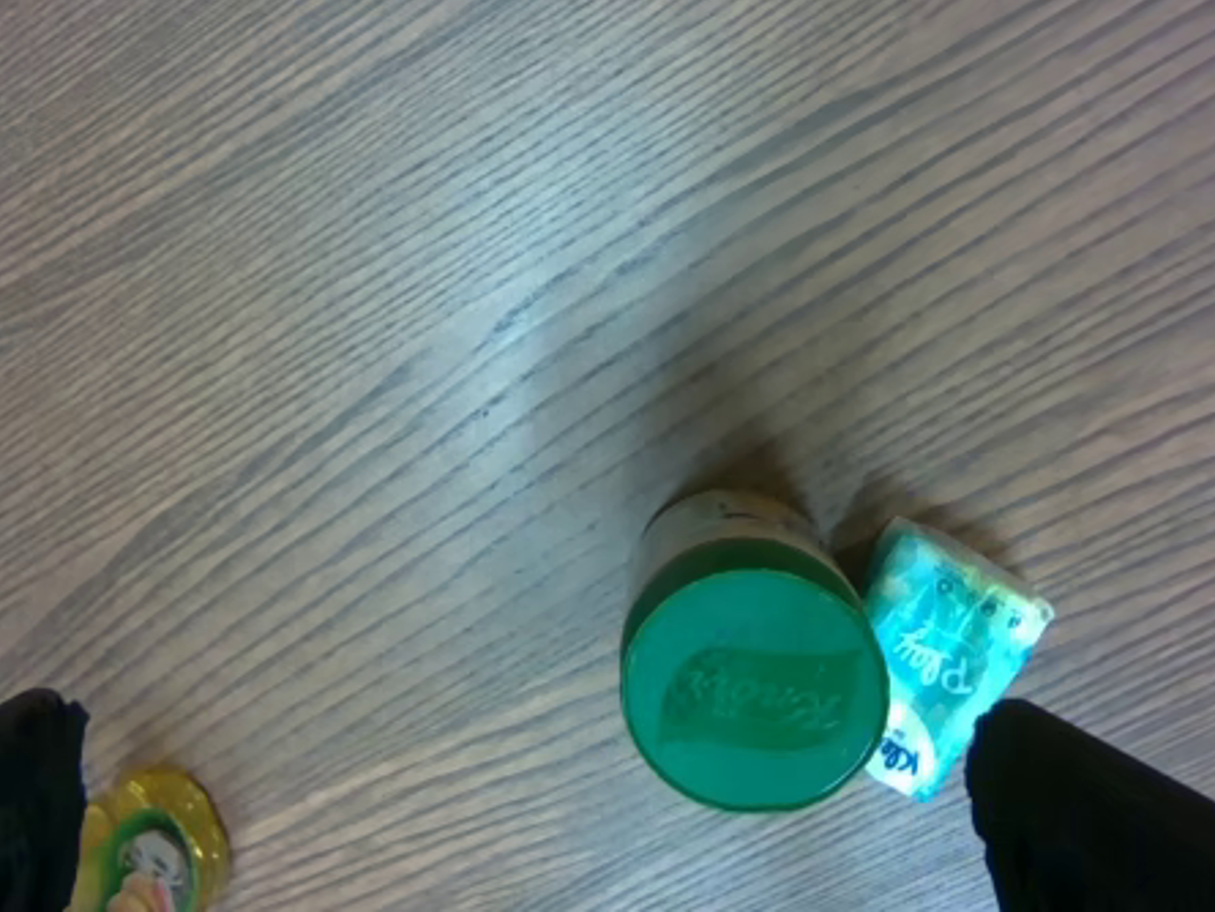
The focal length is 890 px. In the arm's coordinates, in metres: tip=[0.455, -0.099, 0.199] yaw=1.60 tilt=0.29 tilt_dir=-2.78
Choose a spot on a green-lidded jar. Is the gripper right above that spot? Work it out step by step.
Green-lidded jar: pixel (754, 662)
Spot straight below the gripper: (611, 427)
Error right in the image ~ 0.038 m
Error up in the image ~ -0.042 m
Image right, in the arm's axes = (cos(yaw), sin(yaw)) = (cos(1.60), sin(1.60)) = (-0.029, 1.000)
Image up, in the arm's axes = (-sin(yaw), cos(yaw)) = (-1.000, -0.029)
Move = error right * image right + error up * image up = 0.038 * (-0.029, 1.000) + (-0.042) * (-1.000, -0.029) = (0.041, 0.039) m
New position = tip + move = (0.455, -0.099) + (0.041, 0.039) = (0.496, -0.060) m
Length of the move = sqrt(0.041**2 + 0.039**2) = 0.057 m
Lined up (within 0.02 m)? 0.057 >= 0.02, so no
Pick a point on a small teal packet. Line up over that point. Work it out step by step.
Small teal packet: pixel (959, 623)
Spot straight below the gripper: (611, 427)
Error right in the image ~ 0.106 m
Error up in the image ~ -0.052 m
Image right, in the arm's axes = (cos(yaw), sin(yaw)) = (cos(1.60), sin(1.60)) = (-0.029, 1.000)
Image up, in the arm's axes = (-sin(yaw), cos(yaw)) = (-1.000, -0.029)
Move = error right * image right + error up * image up = 0.106 * (-0.029, 1.000) + (-0.052) * (-1.000, -0.029) = (0.049, 0.108) m
New position = tip + move = (0.455, -0.099) + (0.049, 0.108) = (0.504, 0.009) m
Length of the move = sqrt(0.049**2 + 0.108**2) = 0.119 m
Lined up to begin with (within 0.02 m)? 0.119 >= 0.02, so no
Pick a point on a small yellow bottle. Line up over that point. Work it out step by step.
Small yellow bottle: pixel (154, 847)
Spot straight below the gripper: (611, 427)
Error right in the image ~ -0.158 m
Error up in the image ~ -0.151 m
Image right, in the arm's axes = (cos(yaw), sin(yaw)) = (cos(1.60), sin(1.60)) = (-0.029, 1.000)
Image up, in the arm's axes = (-sin(yaw), cos(yaw)) = (-1.000, -0.029)
Move = error right * image right + error up * image up = -0.158 * (-0.029, 1.000) + (-0.151) * (-1.000, -0.029) = (0.156, -0.154) m
New position = tip + move = (0.455, -0.099) + (0.156, -0.154) = (0.611, -0.253) m
Length of the move = sqrt(0.156**2 + (-0.154)**2) = 0.219 m
Lined up to begin with (within 0.02 m)? 0.219 >= 0.02, so no
